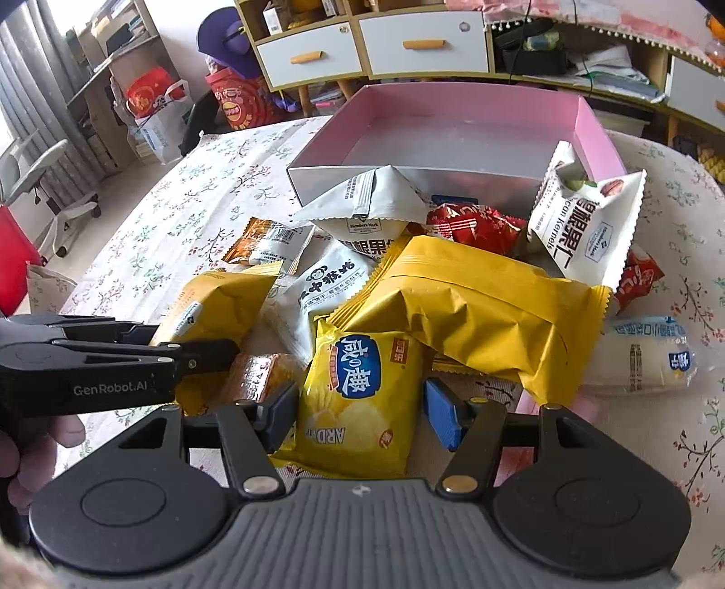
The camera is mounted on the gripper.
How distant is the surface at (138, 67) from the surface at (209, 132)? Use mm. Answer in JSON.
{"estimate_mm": 625}
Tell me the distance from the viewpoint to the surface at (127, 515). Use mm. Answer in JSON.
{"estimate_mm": 39}
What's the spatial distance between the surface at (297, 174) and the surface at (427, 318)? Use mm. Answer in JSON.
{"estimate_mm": 165}
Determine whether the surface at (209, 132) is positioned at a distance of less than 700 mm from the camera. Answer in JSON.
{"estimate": false}
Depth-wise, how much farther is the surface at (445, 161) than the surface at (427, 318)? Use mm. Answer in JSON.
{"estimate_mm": 146}
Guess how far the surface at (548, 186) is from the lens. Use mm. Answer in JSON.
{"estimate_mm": 147}
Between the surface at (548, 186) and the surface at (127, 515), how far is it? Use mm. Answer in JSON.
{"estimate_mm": 201}
